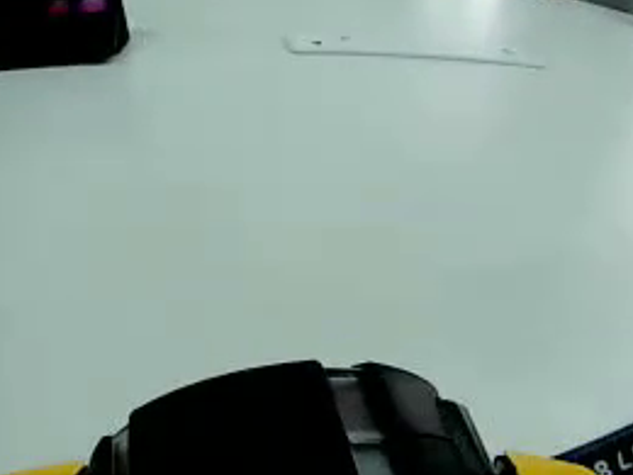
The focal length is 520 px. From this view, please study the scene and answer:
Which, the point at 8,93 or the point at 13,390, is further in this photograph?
the point at 8,93

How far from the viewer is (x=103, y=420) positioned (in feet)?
0.540

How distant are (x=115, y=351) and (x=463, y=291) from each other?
157mm

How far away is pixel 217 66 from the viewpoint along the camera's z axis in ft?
1.403

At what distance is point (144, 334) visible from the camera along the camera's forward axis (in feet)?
0.649

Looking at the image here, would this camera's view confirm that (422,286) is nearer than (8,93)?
Yes

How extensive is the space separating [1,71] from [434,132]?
0.389 meters

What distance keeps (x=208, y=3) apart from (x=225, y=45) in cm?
19.1

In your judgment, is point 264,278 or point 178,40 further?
point 178,40

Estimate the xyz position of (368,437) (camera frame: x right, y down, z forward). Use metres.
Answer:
(0.008, 0.032, 0.077)

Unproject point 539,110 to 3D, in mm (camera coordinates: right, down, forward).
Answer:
(208, -117, 438)

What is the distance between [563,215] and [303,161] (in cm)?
16.7

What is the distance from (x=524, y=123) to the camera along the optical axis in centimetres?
40.8

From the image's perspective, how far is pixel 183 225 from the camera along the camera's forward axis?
254 mm

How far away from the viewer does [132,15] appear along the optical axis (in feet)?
1.812

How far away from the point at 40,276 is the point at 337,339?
138mm

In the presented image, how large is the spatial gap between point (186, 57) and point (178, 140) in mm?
164

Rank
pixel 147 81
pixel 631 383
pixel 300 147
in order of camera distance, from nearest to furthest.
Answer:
1. pixel 631 383
2. pixel 300 147
3. pixel 147 81

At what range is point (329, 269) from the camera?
24.0 cm

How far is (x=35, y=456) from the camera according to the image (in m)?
0.147

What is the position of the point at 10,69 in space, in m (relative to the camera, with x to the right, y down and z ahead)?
(-0.282, -0.155, 0.398)

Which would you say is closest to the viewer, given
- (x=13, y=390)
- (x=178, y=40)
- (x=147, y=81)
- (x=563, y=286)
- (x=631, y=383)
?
(x=13, y=390)

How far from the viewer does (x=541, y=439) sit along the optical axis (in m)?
0.175
